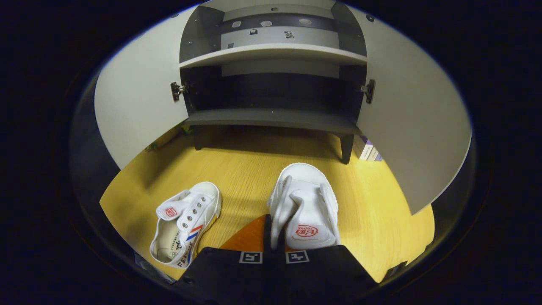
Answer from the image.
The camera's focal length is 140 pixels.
Operator: Depth estimate for point x=309, y=102, please. Report lengths in metres.
Robot: 0.434 m
Operator: Compare the depth of the books seen at x=367, y=151 and the shoe cabinet seen at x=273, y=118; which is closer to the camera?
Robot: the shoe cabinet
Operator: What's the range from the camera to the wooden floor seen at x=245, y=169 (metres)?
Robot: 0.343 m
Operator: If I drew a straight line from the books seen at x=367, y=151 to point x=255, y=81, how long would it be (metres)?
Robot: 0.526 m
Operator: Find the depth of point x=325, y=150. Report lengths in metres.
Robot: 0.402 m
Operator: Please verify whether the lens is less than 0.79 m from point x=255, y=81.
Robot: yes
Operator: Point x=368, y=73 or point x=247, y=152: which one is farther away from the camera?
Robot: point x=247, y=152
Operator: Estimate the distance between the camera and point x=354, y=128. Report lengths in metres.
Robot: 0.262 m
